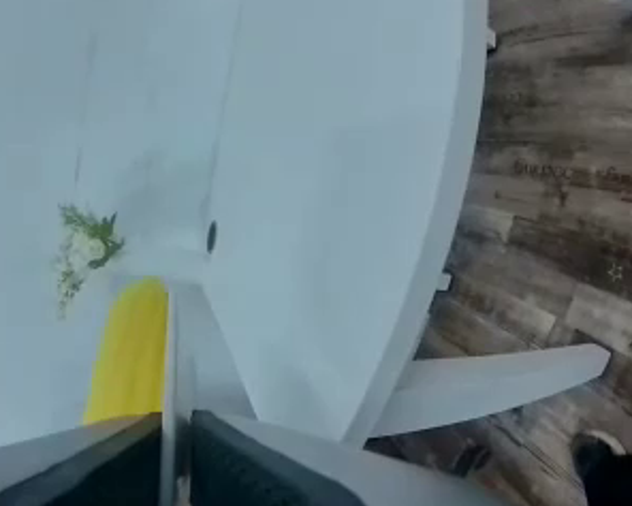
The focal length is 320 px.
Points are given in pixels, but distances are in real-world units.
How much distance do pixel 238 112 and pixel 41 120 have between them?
1.422 feet

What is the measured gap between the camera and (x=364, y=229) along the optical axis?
0.240m

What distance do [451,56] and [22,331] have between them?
0.936m

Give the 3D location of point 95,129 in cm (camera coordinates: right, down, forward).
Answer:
(-44.9, -27.8, 55.1)

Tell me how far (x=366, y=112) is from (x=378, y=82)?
0.079 feet

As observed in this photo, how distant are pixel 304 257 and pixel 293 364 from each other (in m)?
0.097

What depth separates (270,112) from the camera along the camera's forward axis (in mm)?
428

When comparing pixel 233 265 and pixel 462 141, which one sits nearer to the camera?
pixel 462 141

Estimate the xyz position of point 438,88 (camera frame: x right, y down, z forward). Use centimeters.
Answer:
(7.8, -9.4, 19.2)

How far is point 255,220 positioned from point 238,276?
9.0 cm

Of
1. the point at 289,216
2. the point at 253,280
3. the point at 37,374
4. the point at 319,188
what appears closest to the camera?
the point at 319,188

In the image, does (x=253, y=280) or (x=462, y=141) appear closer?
(x=462, y=141)

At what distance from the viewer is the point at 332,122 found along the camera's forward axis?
0.292 meters

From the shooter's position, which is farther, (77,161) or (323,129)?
(77,161)

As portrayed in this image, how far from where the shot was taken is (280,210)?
36.3 centimetres

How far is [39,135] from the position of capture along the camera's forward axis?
49.2 cm

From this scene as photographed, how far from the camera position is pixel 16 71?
0.428 meters

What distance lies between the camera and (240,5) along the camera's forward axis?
2.038 ft

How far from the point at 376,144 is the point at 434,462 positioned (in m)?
1.081

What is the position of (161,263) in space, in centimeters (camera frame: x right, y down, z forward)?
(-28.7, 2.1, 56.2)

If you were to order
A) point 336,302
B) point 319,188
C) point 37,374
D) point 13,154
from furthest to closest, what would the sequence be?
point 37,374, point 13,154, point 319,188, point 336,302

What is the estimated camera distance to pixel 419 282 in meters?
0.198

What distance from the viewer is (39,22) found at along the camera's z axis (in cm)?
42.5
